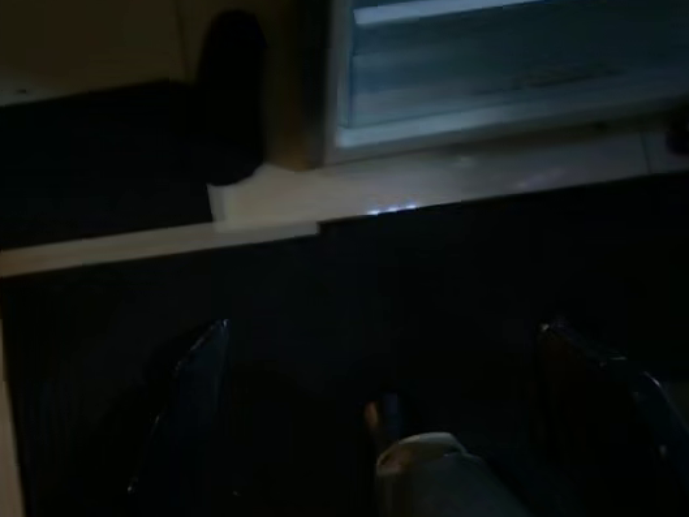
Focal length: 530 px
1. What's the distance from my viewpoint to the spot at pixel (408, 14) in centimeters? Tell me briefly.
Approximately 35.7 cm.
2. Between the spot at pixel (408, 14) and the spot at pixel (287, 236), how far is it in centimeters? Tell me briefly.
I'd say 31.9 cm.
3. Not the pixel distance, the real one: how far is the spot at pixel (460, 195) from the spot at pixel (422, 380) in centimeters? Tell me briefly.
It comes to 22.6 cm.
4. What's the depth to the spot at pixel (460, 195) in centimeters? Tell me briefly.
The depth is 64.2 cm.
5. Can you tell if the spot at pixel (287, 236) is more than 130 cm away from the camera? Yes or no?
no
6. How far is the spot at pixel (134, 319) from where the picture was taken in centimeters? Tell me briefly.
60.4 cm from the camera.
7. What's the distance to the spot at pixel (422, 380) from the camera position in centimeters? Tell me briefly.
Close to 61.8 cm.
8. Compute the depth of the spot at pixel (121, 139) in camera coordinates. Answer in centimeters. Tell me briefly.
Around 62.1 cm.
